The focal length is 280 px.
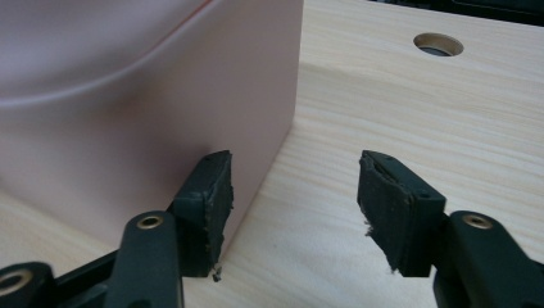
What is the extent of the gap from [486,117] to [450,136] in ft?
0.14

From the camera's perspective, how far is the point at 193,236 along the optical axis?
0.237 ft

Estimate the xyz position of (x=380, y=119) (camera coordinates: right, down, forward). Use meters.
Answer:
(0.088, -0.027, 0.225)

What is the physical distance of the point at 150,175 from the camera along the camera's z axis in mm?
80

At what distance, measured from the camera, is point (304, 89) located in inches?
9.89

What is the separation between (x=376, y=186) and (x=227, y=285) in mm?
100

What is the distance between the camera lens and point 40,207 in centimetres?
16.9

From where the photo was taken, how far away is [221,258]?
0.16m

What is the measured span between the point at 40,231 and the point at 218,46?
169mm

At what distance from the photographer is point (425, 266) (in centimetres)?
7.6

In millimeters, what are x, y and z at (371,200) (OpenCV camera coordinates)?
(33, 16, 93)

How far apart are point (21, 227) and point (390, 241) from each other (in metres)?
0.21

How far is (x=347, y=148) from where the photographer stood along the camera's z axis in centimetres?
20.6

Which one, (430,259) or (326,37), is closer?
(430,259)

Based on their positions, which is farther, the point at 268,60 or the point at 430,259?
the point at 268,60

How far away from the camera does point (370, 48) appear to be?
0.968 feet

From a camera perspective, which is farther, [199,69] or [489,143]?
[489,143]
